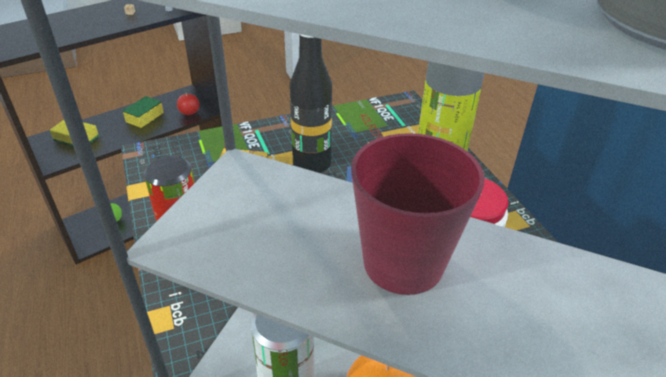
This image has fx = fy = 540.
Tell me the distance from the viewpoint to the cup at pixel (415, 187). Tell me briefly.
Depth: 39.7 cm.
Can you tell how far the bottle at pixel (311, 107) is from the camera? Tell me briefly.
The depth is 74.9 cm.
Estimate depth: the spot at pixel (304, 120). Tell me briefly.
Roughly 76.4 cm from the viewpoint.
